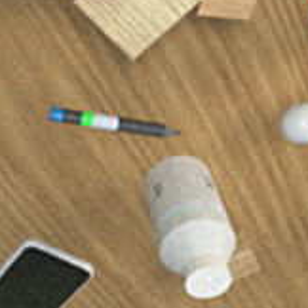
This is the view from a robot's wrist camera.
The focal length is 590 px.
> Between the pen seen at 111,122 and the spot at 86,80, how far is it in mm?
About 35mm.
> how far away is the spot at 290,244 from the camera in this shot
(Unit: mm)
About 542mm.
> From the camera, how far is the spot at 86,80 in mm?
About 415mm.
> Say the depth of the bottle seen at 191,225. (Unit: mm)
About 403mm.
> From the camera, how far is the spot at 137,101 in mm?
About 432mm.
